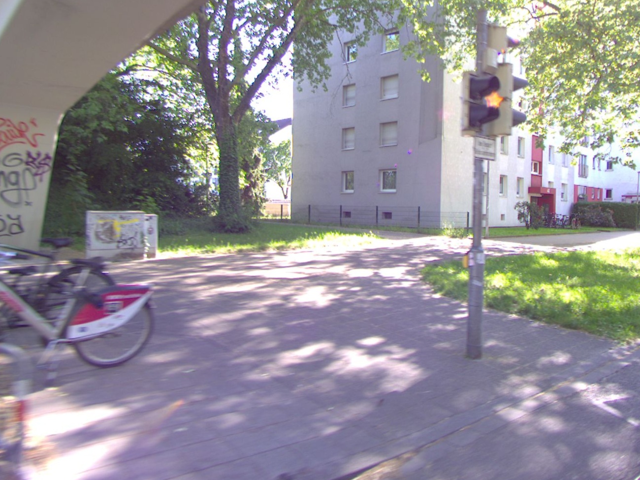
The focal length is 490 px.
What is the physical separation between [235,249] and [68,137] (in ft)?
29.1

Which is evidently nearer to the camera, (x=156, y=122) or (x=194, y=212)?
(x=156, y=122)

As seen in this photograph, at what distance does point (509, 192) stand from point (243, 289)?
28.6 m

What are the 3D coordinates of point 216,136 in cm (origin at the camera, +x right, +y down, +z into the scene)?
(-375, -363, 1777)

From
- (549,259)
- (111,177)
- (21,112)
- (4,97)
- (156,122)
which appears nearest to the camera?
(4,97)

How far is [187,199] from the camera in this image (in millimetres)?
25984

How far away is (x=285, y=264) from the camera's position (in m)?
10.5

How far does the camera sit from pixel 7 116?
953 cm

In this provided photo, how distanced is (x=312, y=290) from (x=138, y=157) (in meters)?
15.8

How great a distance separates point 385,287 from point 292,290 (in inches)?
63.3

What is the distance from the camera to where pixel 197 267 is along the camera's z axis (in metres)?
9.84

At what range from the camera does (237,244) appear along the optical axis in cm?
1349

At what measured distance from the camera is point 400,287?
8.47 metres

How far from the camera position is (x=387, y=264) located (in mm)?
11002

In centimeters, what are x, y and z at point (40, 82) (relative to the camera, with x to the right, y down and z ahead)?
(-475, -258, 841)

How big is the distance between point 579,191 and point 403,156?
22.6 meters

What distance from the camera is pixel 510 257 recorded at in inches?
483

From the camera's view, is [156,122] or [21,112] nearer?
[21,112]

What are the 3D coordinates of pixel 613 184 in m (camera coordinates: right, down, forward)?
(28.89, -5.24, 46.75)

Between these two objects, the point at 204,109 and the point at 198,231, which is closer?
the point at 198,231

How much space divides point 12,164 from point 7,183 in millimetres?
395

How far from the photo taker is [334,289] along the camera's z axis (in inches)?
316

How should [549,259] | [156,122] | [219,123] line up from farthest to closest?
1. [156,122]
2. [219,123]
3. [549,259]
